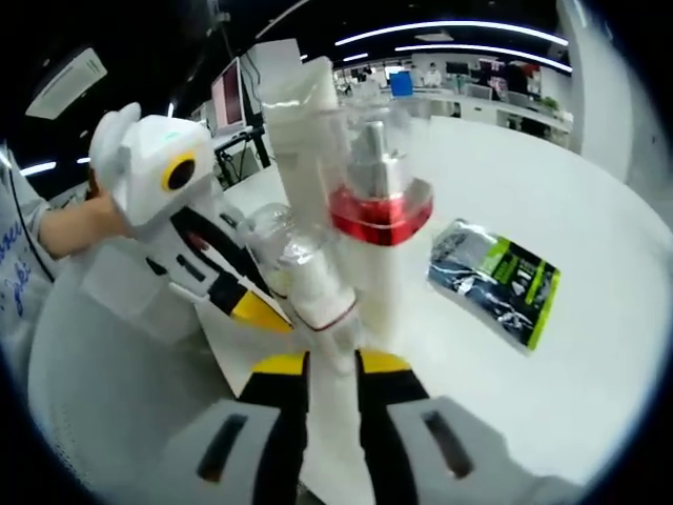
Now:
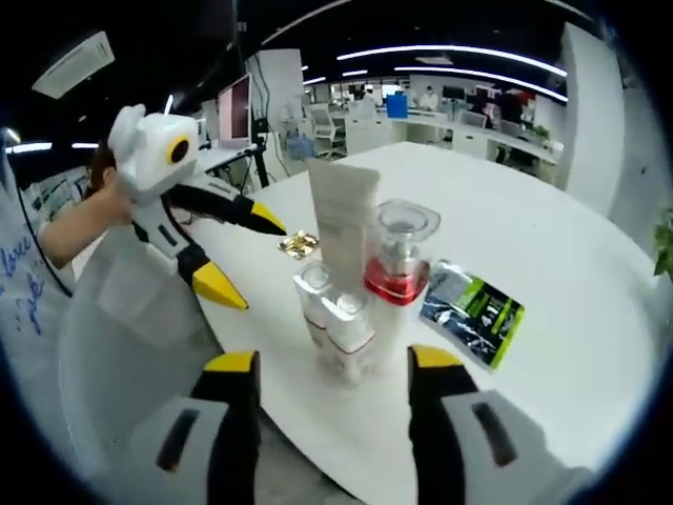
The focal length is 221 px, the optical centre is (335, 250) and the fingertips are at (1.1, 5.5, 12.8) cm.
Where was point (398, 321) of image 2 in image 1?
[389, 275]
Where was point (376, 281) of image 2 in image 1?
[345, 211]
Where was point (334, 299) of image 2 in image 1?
[284, 245]
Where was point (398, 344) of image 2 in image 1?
[399, 314]
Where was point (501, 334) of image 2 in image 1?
[537, 305]
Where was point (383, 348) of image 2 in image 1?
[379, 322]
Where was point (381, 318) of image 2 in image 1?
[360, 272]
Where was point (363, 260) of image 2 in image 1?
[324, 188]
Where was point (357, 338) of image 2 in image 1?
[324, 303]
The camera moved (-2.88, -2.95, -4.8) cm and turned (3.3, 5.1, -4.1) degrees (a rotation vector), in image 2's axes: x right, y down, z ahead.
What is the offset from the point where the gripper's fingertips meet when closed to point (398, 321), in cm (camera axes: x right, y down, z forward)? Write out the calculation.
Same point in image 1: (389, 275)
Lens distortion: too large to triangulate
Depth by eye ≈ 13.6 cm
Right of the camera ≈ 4.1 cm
Down from the camera ≈ 4.7 cm
From the fingertips = (right, down, depth) - fingertips = (4.1, 4.7, 13.6) - (1.1, 5.5, 12.8) = (3.0, -0.8, 0.8) cm
Between the fingers? maybe
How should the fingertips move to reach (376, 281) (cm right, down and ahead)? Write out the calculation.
Same point in image 1: (345, 211)
Lens distortion: small
Without the rotation = (345, 211) rotated by (-3.3, -5.1, 4.1) degrees = (328, 224)
Shift in y = 224 - 281 = -57 px
Pixels from centre = 224 - 250 = -26 px
Depth = (focal length · move down - pixels from centre · move ahead) / shift = (221 · (-2.95) - (-26) · (-4.8)) / (-57) = (-651.95 - 124.8) / (-57) = -776.75 / (-57) = 13.6 cm
Right of the camera = (x - centre x) · depth / focal length = (376 - 335) · 13.6 / 221 = 2.5 cm
Down from the camera = (y - centre y) · depth / focal length = (281 - 250) · 13.6 / 221 = 1.9 cm
From the fingertips = (right, down, depth) - fingertips = (2.5, 1.9, 13.6) - (1.1, 5.5, 12.8) = (1.4, -3.6, 0.8) cm
Between the fingers? no
